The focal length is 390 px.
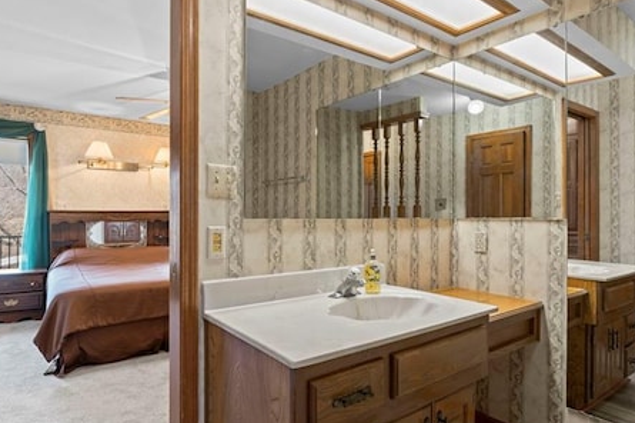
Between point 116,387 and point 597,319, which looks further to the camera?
point 116,387

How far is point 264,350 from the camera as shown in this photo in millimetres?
1056

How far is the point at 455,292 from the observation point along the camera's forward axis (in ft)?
7.38

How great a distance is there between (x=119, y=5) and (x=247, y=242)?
80.8 inches

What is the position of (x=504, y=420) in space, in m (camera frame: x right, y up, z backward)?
(1.00, -1.13, -2.16)

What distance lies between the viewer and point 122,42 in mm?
3066

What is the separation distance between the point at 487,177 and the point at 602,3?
2.98ft

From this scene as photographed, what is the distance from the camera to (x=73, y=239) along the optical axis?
4.93 m

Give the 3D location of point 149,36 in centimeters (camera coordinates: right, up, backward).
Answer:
(-129, 133, -297)

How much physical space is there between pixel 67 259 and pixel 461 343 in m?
4.51

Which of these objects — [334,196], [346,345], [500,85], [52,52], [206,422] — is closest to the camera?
[346,345]

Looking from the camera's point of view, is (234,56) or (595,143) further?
(595,143)

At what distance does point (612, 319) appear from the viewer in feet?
6.33

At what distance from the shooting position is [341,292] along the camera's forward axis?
1.64 metres

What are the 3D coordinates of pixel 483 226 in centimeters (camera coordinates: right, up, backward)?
(92, -9, -226)

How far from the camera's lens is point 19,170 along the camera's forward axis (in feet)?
16.1

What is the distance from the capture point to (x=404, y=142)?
2.17 metres

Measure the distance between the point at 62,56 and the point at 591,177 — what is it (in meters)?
3.93

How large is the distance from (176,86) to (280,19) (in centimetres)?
61

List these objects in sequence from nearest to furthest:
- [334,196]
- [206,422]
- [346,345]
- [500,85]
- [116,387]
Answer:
[346,345] < [206,422] < [334,196] < [500,85] < [116,387]

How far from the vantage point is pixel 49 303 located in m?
3.04

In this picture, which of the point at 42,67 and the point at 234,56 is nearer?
the point at 234,56

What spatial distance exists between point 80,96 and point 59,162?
1057 mm
